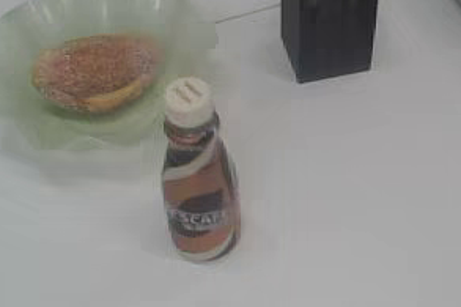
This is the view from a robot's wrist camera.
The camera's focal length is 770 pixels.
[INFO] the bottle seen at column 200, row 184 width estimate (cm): 4.9
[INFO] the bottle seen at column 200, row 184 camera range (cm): 53.6
